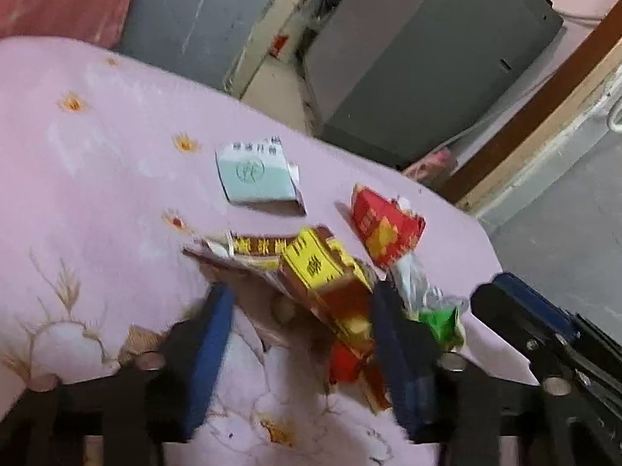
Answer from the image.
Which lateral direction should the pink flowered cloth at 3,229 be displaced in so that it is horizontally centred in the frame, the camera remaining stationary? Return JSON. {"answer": "right"}
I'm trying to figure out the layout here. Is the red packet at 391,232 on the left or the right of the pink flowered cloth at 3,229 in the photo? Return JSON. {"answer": "right"}
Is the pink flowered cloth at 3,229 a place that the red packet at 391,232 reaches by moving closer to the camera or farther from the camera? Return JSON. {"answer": "closer"}
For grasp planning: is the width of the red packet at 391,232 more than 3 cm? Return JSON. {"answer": true}
